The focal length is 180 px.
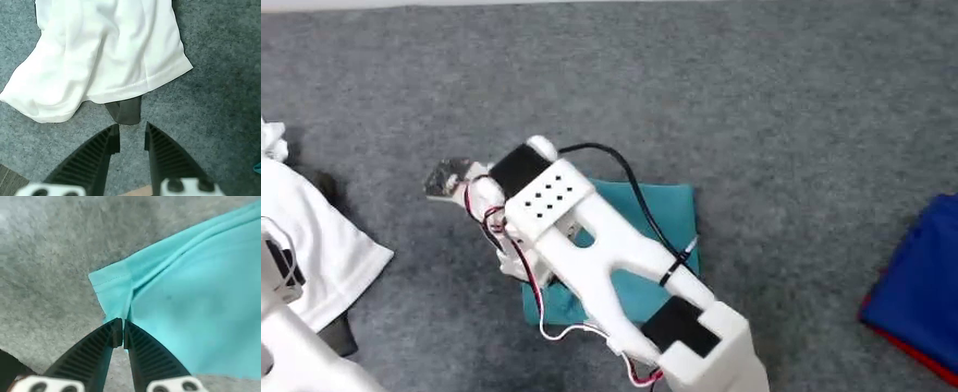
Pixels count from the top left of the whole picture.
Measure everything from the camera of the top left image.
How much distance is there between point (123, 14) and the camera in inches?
7.85

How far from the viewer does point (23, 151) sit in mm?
270

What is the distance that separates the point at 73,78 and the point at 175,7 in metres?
0.156

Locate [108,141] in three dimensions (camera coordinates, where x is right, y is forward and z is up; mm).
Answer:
(-13, 113, -26)

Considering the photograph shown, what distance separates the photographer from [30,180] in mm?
274

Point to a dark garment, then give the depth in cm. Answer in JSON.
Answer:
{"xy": [124, 112], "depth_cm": 24.2}

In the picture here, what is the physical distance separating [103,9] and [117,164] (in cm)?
19.9

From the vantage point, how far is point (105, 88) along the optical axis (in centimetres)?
23.1

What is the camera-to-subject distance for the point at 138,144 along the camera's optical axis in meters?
0.256

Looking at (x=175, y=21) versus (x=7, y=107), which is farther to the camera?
(x=7, y=107)

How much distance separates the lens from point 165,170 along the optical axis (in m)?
0.086

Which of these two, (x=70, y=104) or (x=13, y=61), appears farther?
(x=13, y=61)

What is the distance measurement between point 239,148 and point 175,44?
0.163 m

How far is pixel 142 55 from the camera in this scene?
0.218 meters

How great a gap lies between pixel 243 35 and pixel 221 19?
3.4cm

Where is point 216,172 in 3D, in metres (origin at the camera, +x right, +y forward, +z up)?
(0.118, 0.252, -0.100)

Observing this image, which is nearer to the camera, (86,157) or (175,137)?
(86,157)

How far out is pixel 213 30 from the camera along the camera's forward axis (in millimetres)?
235
